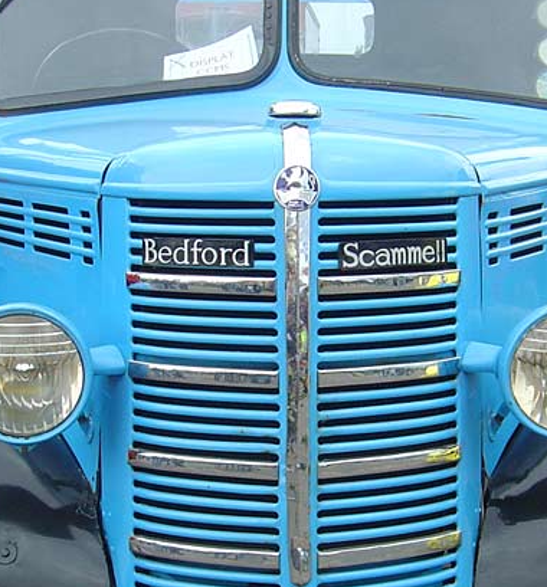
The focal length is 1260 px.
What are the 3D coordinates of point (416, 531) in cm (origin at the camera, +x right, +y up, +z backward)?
(32, -53, -281)

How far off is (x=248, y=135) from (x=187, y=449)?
28.4 inches

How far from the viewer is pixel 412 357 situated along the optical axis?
2779mm

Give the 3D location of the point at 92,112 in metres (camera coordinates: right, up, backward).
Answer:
(-0.51, 0.51, -3.59)

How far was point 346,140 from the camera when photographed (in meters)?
2.86

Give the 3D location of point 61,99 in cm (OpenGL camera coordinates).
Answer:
(-62, 56, -369)

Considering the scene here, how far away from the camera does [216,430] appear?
2.71m

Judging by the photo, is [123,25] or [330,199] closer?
[330,199]

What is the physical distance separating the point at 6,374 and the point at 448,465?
3.29 ft

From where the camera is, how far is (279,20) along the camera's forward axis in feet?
12.1

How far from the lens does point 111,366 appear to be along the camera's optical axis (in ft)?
9.07

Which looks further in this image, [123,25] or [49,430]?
[123,25]

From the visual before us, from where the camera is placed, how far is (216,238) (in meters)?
2.70

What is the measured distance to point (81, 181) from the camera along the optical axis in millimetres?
3013

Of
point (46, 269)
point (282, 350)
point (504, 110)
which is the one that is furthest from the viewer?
point (504, 110)

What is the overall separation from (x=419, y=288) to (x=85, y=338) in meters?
0.80

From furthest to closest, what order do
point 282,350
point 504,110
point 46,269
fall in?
point 504,110
point 46,269
point 282,350

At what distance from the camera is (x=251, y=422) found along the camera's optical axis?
2.70 metres

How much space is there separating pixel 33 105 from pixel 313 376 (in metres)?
1.50

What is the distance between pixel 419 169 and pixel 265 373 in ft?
1.91

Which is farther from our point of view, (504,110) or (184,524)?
(504,110)

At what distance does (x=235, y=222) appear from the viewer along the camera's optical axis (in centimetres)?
269

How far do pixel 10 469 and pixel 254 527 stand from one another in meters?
0.61
